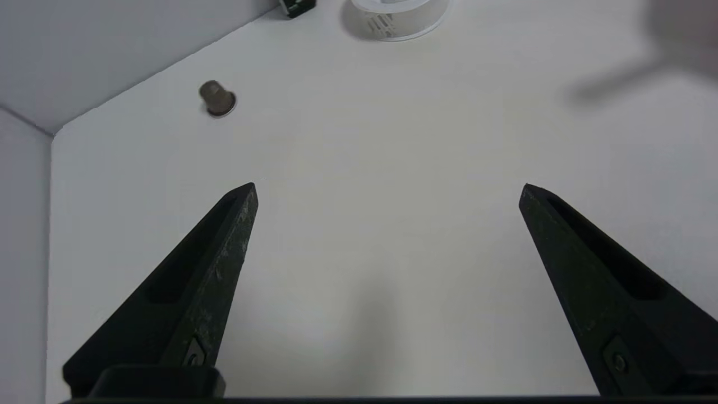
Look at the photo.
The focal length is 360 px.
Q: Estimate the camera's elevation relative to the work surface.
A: The camera is at 26.1 centimetres.
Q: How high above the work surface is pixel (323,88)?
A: It's 0.0 centimetres up.
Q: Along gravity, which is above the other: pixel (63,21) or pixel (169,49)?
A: Pixel (63,21) is higher.
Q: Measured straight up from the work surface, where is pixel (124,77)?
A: Its height is 1.6 centimetres.
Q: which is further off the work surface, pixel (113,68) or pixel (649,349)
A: It's pixel (649,349).
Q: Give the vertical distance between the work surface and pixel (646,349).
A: It's 17.5 centimetres up.
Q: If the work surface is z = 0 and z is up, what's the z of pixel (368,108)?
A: It's 0.0 centimetres up.
